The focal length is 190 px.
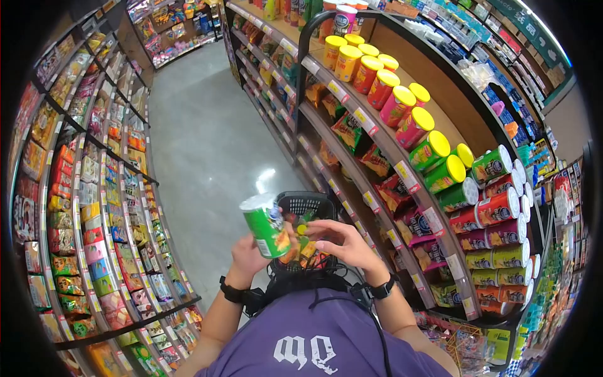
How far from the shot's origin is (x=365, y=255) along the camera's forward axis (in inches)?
14.30

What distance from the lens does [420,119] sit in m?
0.39

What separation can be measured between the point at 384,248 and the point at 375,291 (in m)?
0.69

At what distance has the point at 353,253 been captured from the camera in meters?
0.36

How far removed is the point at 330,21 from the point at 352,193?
2.879ft

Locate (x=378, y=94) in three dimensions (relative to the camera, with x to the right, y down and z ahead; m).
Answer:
(0.223, -0.275, 0.487)

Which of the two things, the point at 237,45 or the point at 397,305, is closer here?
the point at 397,305

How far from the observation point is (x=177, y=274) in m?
1.29

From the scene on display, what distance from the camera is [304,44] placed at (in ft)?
1.89

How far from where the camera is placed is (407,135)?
46.1 cm

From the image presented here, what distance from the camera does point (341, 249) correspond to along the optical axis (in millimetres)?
366

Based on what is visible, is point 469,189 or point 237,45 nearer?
point 469,189

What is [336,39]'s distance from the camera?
19.29 inches

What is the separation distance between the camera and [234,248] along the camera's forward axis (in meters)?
0.36

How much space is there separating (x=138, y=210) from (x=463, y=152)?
2.01 meters

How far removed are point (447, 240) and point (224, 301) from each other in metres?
0.62

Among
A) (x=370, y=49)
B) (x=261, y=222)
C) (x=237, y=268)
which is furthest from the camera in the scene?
(x=370, y=49)

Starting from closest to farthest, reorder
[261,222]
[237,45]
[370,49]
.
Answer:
[261,222]
[370,49]
[237,45]

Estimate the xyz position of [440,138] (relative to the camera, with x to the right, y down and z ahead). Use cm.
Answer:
(34.6, -12.6, 38.0)

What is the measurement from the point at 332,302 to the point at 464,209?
0.42m

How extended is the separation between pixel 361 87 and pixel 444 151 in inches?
12.80

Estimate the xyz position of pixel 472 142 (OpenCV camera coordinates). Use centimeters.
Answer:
(63.0, -17.4, 48.8)
